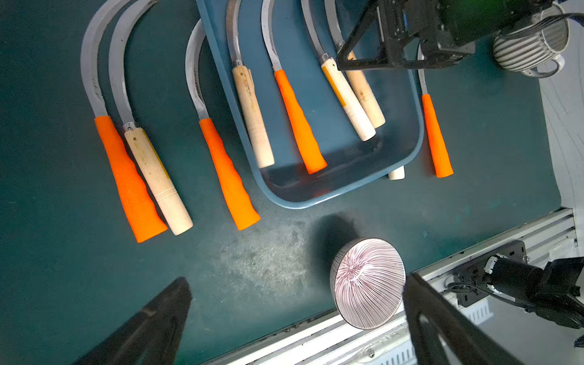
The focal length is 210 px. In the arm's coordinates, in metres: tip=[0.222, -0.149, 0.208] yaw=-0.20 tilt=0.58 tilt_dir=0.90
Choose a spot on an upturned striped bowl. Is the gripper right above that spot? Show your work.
Upturned striped bowl: at (366, 281)
Where the gripper would land: (250, 226)
Offset right in the image ≈ 0.179 m
Offset up in the image ≈ -0.090 m
Image right, in the arm's axes = (cos(yaw), sin(yaw)) = (cos(-0.20), sin(-0.20)) = (0.980, -0.199)
Image up, in the arm's axes = (-sin(yaw), cos(yaw)) = (0.199, 0.980)
Move = offset right * image right + offset up * image up = 0.179 * (0.980, -0.199) + (-0.090) * (0.199, 0.980) = (0.158, -0.124) m
New position = tip + move = (0.222, -0.149) + (0.158, -0.124) = (0.380, -0.273) m
Length of the move = sqrt(0.158^2 + (-0.124)^2) = 0.201 m
Lined up (within 0.02 m)? 0.201 >= 0.02, so no
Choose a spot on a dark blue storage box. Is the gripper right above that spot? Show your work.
Dark blue storage box: at (316, 199)
Where the gripper would land: (250, 226)
Offset right in the image ≈ 0.069 m
Offset up in the image ≈ 0.034 m
Image right, in the arm's axes = (cos(yaw), sin(yaw)) = (cos(-0.20), sin(-0.20)) = (0.980, -0.199)
Image up, in the arm's axes = (-sin(yaw), cos(yaw)) = (0.199, 0.980)
Move = offset right * image right + offset up * image up = 0.069 * (0.980, -0.199) + 0.034 * (0.199, 0.980) = (0.074, 0.020) m
New position = tip + move = (0.222, -0.149) + (0.074, 0.020) = (0.296, -0.129) m
Length of the move = sqrt(0.074^2 + 0.020^2) = 0.077 m
Lined up (within 0.02 m)? 0.077 >= 0.02, so no
